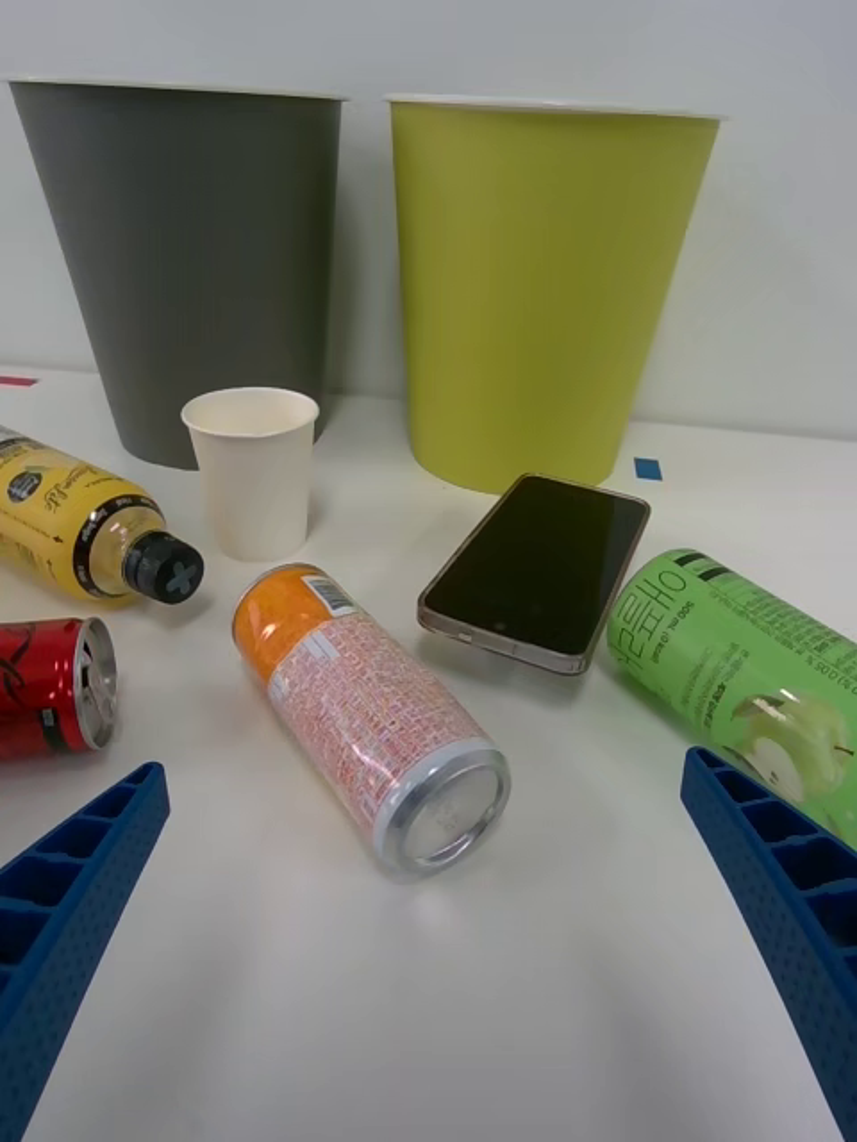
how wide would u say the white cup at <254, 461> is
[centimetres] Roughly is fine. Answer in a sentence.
In reality, the white cup at <254, 461> is 6 centimetres wide.
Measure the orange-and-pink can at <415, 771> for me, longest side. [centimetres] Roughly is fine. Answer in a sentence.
Judging from the image, the orange-and-pink can at <415, 771> is about 14 centimetres long.
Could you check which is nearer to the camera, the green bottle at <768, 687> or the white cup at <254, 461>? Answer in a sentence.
Of the green bottle at <768, 687> and the white cup at <254, 461>, the lower depth value goes to the green bottle.
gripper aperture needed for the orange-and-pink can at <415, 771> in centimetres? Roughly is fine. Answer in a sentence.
Side to side, the width of the orange-and-pink can at <415, 771> is about 5 centimetres.
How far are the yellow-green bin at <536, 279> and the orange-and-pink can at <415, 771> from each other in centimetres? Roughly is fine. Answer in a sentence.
The segment joining the yellow-green bin at <536, 279> and the orange-and-pink can at <415, 771> has a length of 30 centimetres.
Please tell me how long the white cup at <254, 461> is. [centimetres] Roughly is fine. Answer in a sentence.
At its longest, the white cup at <254, 461> measures roughly 10 centimetres.
